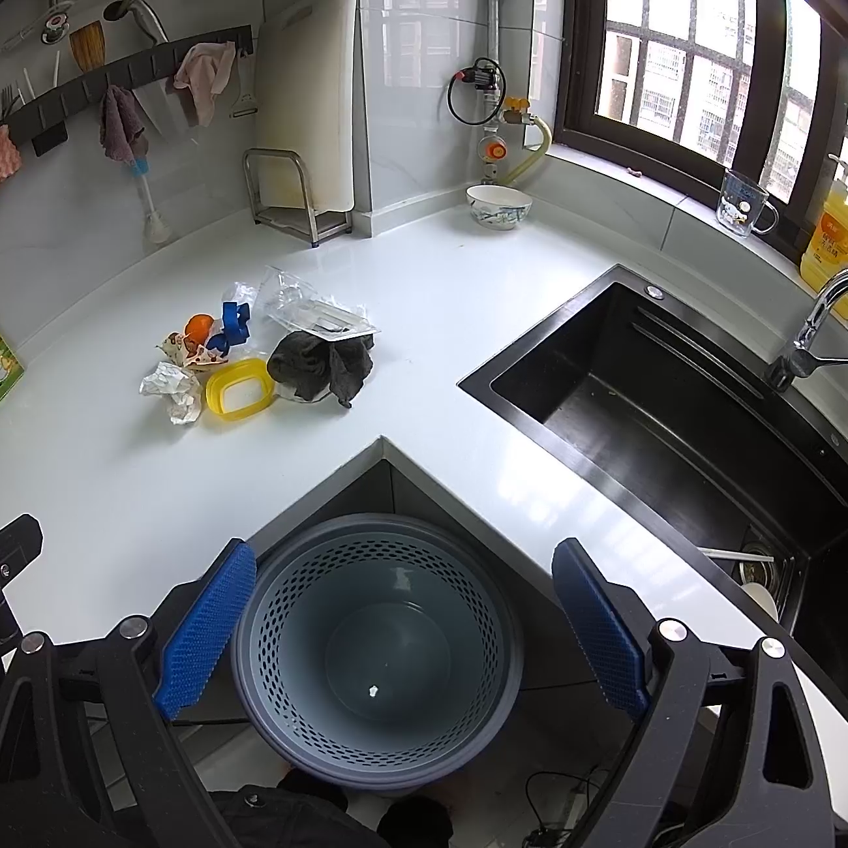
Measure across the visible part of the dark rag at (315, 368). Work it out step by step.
Real span ≈ 10.3 cm
Opposite edges: (266, 365), (371, 372)
Span in pixels = sqrt((371 - 266)^2 + (372 - 365)^2) = 105 px
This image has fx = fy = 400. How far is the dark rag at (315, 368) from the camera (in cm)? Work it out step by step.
Distance = focal length * real span / span in pixels = 400 * 10.3 / 105 = 39.2 cm
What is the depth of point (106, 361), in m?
0.448
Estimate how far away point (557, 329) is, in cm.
45.6
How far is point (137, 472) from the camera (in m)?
0.339
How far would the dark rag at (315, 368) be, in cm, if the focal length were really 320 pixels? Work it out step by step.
Distance = focal length * real span / span in pixels = 320 * 10.3 / 105 = 31.4 cm
